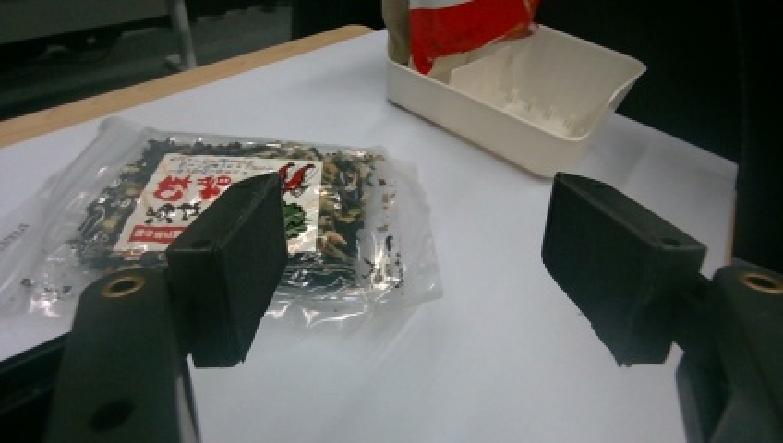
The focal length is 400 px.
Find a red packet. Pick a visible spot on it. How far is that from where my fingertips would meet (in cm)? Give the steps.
Where the fingertips would meet: at (409, 204), depth ≈ 10.8 cm
Red packet: at (455, 24), depth ≈ 39.6 cm
Forward = object depth − fingertip depth = 39.6 − 10.8 = 28.8 cm
Right of the fingertips ≈ 5.8 cm
Down from the fingertips ≈ -19.1 cm
Total distance = √(forward² + right² + down²) = √(28.8² + 5.8² + (-19.1)²) = 35.0 cm
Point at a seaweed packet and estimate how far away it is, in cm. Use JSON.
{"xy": [148, 178], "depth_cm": 28.4}
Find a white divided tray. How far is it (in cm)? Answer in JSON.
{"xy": [523, 95], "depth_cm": 48.0}
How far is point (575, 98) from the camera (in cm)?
44.7
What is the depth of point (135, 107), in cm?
37.7
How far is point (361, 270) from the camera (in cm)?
25.7
